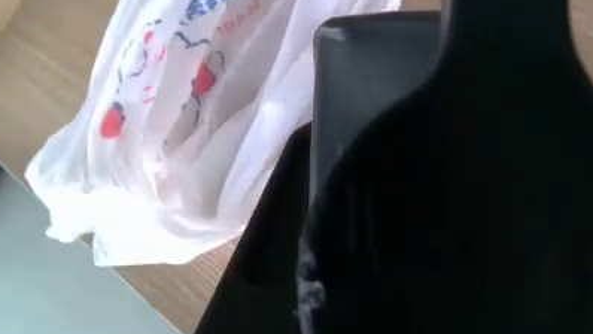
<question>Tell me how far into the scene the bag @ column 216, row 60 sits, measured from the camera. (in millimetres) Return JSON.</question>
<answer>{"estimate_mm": 468}</answer>
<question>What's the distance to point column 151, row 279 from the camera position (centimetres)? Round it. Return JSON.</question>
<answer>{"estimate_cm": 46}</answer>
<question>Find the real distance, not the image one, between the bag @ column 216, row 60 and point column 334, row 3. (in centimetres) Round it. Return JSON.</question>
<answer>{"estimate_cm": 12}</answer>
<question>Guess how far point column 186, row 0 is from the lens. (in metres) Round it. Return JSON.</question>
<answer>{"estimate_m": 0.41}</answer>
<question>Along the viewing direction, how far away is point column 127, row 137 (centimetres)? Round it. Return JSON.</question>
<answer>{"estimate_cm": 41}</answer>
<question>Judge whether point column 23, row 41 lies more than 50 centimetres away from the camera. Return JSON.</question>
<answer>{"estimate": true}</answer>
